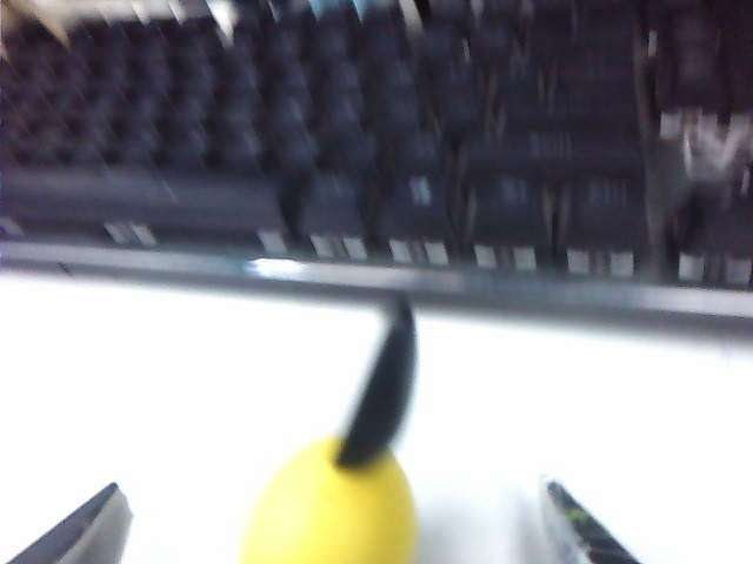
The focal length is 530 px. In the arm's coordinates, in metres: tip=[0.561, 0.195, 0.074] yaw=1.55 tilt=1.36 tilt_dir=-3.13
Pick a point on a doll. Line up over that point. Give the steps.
Doll: at (332, 505)
Where the gripper would land: (333, 488)
Error right in the picture ≈ 0.004 m
Error up in the picture ≈ -0.010 m
Picture right, in the arm's axes = (cos(yaw), sin(yaw)) = (cos(1.55), sin(1.55)) = (0.021, 1.000)
Picture up, in the arm's axes = (-sin(yaw), cos(yaw)) = (-1.000, 0.021)
Move = error right × picture right + error up × picture up = 0.004 × (0.021, 1.000) + (-0.010) × (-1.000, 0.021) = (0.010, 0.004) m
New position = tip + move = (0.561, 0.195) + (0.010, 0.004) = (0.571, 0.199) m
Distance to move = √(0.010² + 0.004²) = 0.011 m
Lined up already (within 0.02 m)? 0.011 < 0.02, so yes
